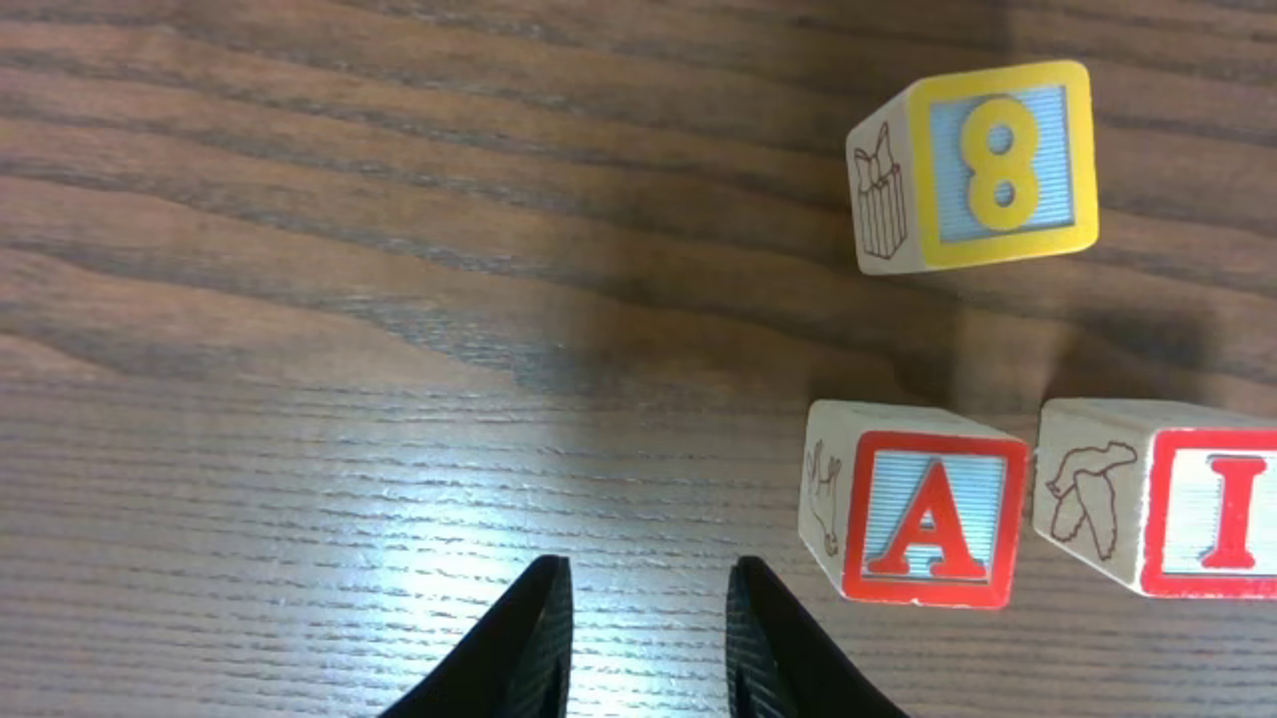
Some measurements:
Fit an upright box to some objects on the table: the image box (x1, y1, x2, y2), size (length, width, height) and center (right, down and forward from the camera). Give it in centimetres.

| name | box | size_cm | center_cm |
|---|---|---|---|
| yellow number block | [846, 62, 1097, 275] | [3.1, 3.0, 3.1] | [5.7, -3.2, 11.7] |
| red letter block | [800, 401, 1028, 608] | [3.1, 3.1, 3.0] | [4.8, 2.4, 12.2] |

